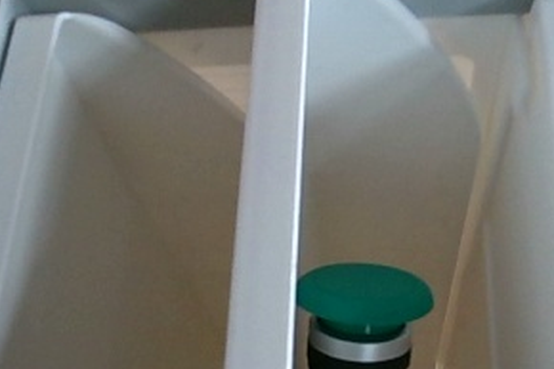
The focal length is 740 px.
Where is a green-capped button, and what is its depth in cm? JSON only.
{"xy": [363, 301], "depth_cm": 20.0}
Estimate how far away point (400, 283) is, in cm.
20.3
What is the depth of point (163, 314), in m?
0.27
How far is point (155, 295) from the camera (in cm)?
26.1
